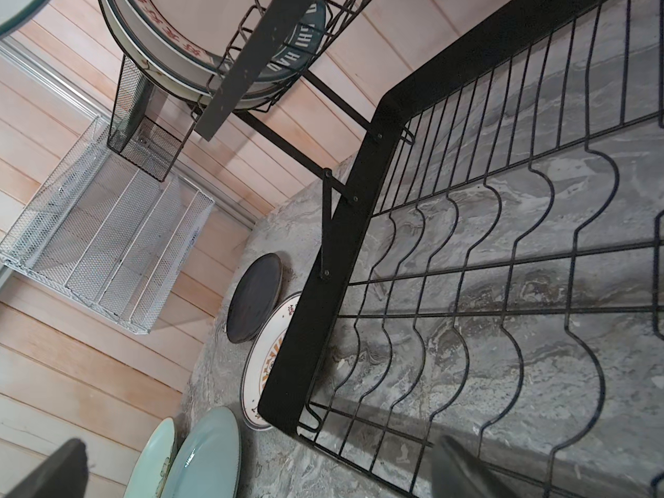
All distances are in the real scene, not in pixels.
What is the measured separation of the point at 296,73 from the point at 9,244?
59.2 centimetres

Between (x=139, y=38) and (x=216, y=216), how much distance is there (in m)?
0.701

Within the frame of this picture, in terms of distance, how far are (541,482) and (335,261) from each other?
24.1 centimetres

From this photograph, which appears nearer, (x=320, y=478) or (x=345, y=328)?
(x=320, y=478)

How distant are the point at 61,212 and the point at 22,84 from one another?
323 mm

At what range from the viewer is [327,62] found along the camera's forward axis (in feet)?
1.876

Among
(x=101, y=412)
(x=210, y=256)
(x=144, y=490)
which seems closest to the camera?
(x=144, y=490)

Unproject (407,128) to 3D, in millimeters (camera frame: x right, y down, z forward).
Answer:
(98, -156, 521)

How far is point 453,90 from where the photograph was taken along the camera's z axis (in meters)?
0.463

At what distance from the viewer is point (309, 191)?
735mm

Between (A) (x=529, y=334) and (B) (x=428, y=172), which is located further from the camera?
(B) (x=428, y=172)

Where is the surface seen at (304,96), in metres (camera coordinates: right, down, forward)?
(-0.055, -0.253, 0.633)

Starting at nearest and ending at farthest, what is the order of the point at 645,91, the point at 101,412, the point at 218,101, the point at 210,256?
1. the point at 218,101
2. the point at 645,91
3. the point at 101,412
4. the point at 210,256

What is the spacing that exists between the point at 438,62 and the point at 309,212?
0.323 m

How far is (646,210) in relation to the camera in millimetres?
263

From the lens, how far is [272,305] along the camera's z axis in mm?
568

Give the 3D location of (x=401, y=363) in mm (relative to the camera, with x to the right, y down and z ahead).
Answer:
(58, 97, 335)

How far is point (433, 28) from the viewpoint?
1.640 ft

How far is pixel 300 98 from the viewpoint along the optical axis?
63.8 centimetres

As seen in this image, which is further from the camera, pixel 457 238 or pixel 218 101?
pixel 457 238

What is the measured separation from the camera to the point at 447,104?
1.616 ft

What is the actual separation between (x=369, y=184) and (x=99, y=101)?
70.9 centimetres

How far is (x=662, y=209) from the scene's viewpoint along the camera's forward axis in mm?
258
